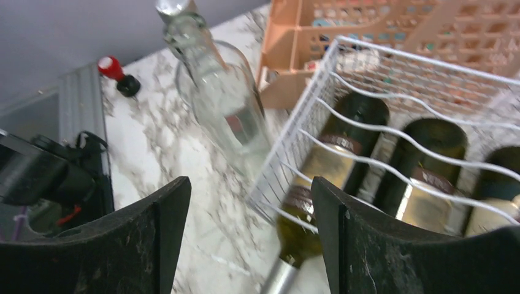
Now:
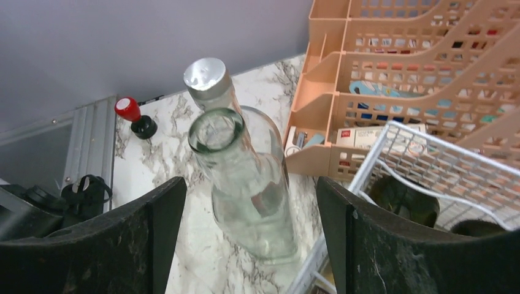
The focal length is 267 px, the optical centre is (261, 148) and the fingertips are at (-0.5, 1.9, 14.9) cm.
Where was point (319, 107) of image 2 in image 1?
[286, 45]
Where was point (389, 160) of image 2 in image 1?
[354, 80]
